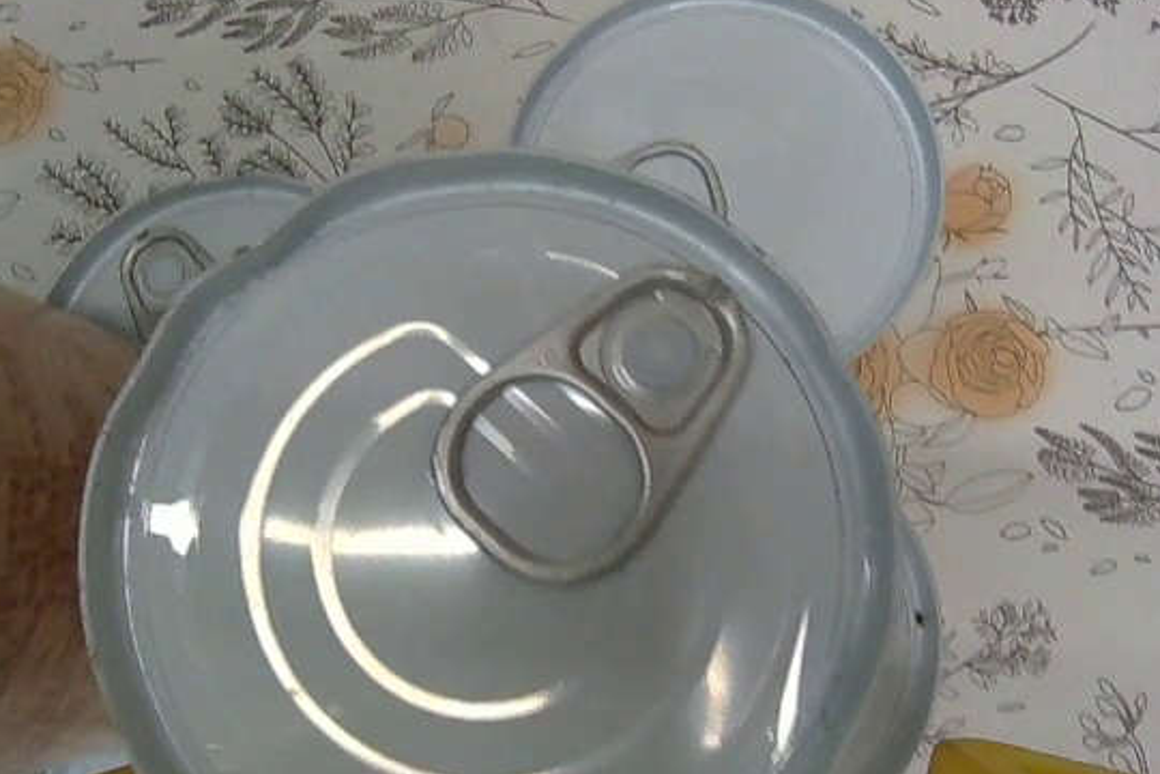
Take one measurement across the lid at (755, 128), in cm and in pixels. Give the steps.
Actual span ≈ 7.0 cm
Endpoints: (592, 24), (932, 241)
Span in the image = √((932 − 592)² + (241 − 24)²) = 403 px
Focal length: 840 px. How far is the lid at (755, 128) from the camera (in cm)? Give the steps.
Distance = focal length × actual span ÷ span in the image = 840 × 7.0 ÷ 403 = 14.6 cm
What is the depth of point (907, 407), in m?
0.199
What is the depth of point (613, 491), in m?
0.077
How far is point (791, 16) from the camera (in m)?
0.146
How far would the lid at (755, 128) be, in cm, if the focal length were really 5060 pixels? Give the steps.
Distance = focal length × actual span ÷ span in the image = 5060 × 7.0 ÷ 403 = 87.9 cm
